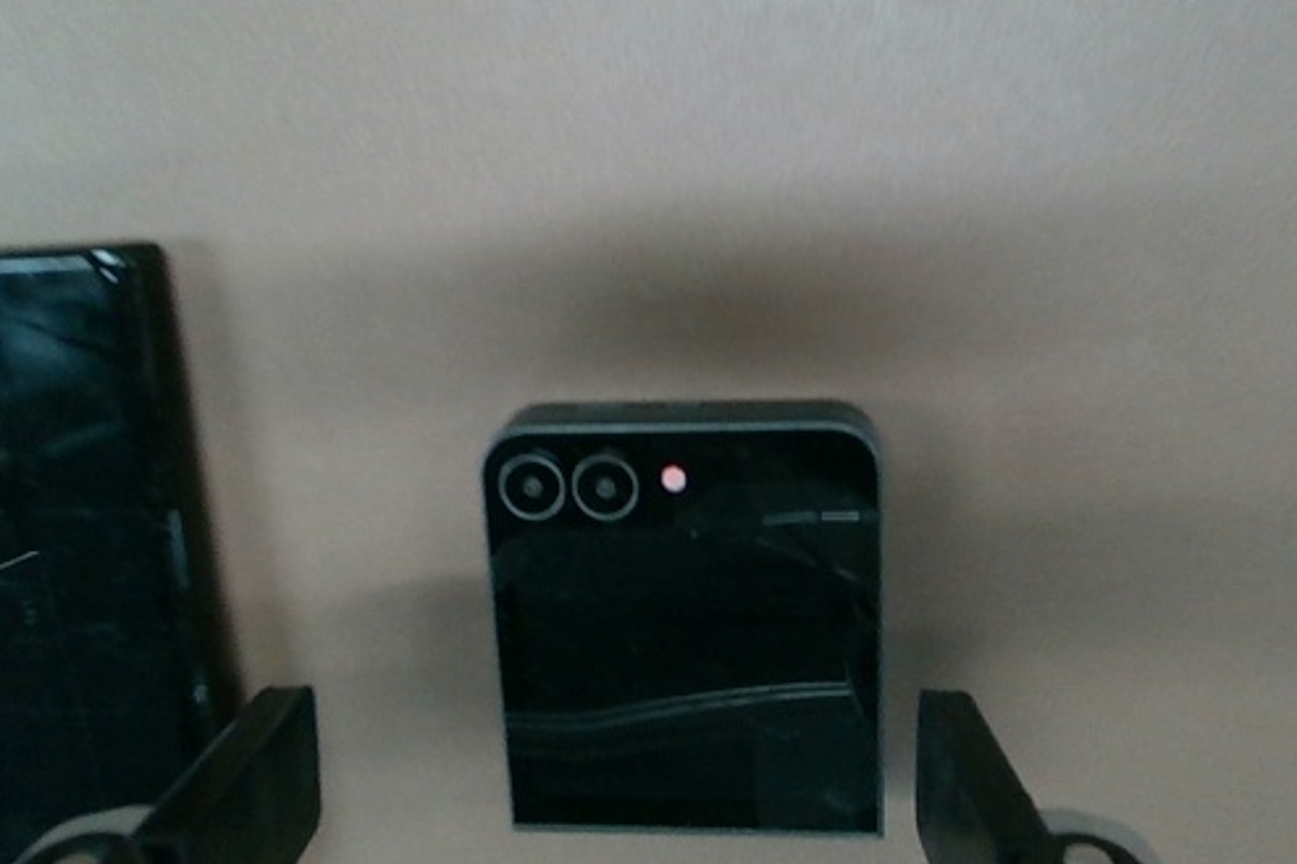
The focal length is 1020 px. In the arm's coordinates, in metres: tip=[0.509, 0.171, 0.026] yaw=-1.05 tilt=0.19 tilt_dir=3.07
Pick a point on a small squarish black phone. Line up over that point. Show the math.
Small squarish black phone: at (683, 552)
Spot straight below the gripper: (638, 642)
Gap right in the image ≈ 0.008 m
Gap up in the image ≈ 0.017 m
Image right, in the arm's axes = (cos(yaw), sin(yaw)) = (cos(-1.05), sin(-1.05)) = (0.498, -0.867)
Image up, in the arm's axes = (-sin(yaw), cos(yaw)) = (0.867, 0.498)
Move = gap right * image right + gap up * image up = 0.008 * (0.498, -0.867) + 0.017 * (0.867, 0.498) = (0.019, 0.002) m
Target = tip + move = (0.509, 0.171) + (0.019, 0.002) = (0.528, 0.173) m
Distance to move = sqrt(0.019^2 + 0.002^2) = 0.019 m
Lined up already (within 0.02 m)? 0.019 < 0.02, so yes
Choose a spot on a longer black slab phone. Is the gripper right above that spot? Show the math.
Longer black slab phone: at (19, 489)
Spot straight below the gripper: (638, 642)
Gap right in the image ≈ -0.120 m
Gap up in the image ≈ 0.026 m
Image right, in the arm's axes = (cos(yaw), sin(yaw)) = (cos(-1.05), sin(-1.05)) = (0.498, -0.867)
Image up, in the arm's axes = (-sin(yaw), cos(yaw)) = (0.867, 0.498)
Move = gap right * image right + gap up * image up = -0.120 * (0.498, -0.867) + 0.026 * (0.867, 0.498) = (-0.037, 0.117) m
Target = tip + move = (0.509, 0.171) + (-0.037, 0.117) = (0.472, 0.288) m
Distance to move = sqrt((-0.037)^2 + 0.117^2) = 0.123 m
Lined up (within 0.02 m)? 0.123 >= 0.02, so no
